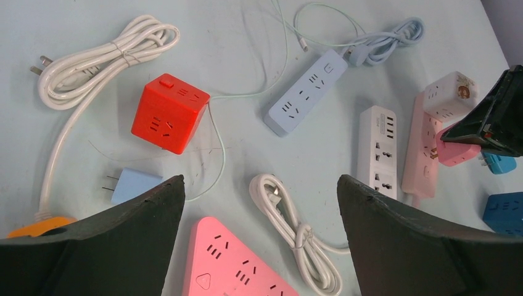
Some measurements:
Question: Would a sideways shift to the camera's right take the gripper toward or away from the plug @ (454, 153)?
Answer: toward

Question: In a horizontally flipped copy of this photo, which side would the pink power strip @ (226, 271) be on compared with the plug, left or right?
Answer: right

